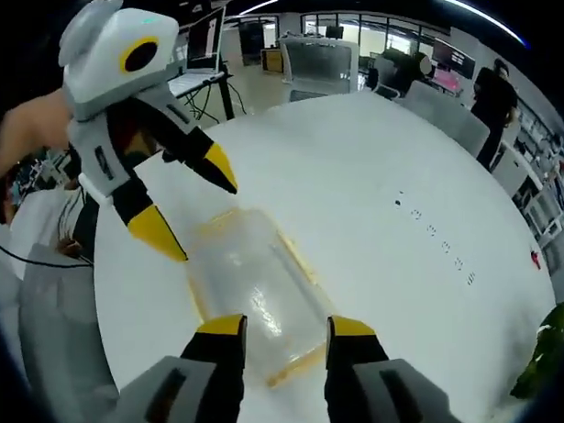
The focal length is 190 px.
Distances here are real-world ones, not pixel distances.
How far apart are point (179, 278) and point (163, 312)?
0.191ft

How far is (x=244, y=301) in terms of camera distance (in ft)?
0.730

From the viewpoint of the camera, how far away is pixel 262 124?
0.502 metres

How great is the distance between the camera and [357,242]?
0.264m

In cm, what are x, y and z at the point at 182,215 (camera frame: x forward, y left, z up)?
(31.4, 17.9, -0.5)

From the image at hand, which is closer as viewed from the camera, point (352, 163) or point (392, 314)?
point (392, 314)

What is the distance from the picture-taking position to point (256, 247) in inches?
10.63

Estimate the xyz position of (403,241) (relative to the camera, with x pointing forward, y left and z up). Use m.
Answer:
(0.258, -0.190, -0.045)

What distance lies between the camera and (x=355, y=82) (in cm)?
83.2

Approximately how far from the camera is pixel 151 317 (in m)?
0.202

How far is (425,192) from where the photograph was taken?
0.319 metres

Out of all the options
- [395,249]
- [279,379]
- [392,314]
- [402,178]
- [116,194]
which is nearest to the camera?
[116,194]

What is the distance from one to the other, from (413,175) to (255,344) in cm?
43.0

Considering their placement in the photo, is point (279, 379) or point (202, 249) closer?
point (279, 379)

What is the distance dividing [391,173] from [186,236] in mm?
405

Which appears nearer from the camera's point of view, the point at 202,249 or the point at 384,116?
the point at 202,249

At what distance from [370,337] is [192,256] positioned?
26.4cm

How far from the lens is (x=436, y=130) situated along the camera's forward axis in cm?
51.1

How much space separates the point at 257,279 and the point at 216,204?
154 mm

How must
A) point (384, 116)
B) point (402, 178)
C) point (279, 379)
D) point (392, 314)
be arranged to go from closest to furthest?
point (279, 379) < point (392, 314) < point (402, 178) < point (384, 116)

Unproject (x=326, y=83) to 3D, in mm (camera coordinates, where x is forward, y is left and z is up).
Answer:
(919, -256, 747)

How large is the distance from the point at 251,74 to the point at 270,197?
4.532 m

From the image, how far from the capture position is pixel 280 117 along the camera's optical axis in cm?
52.4
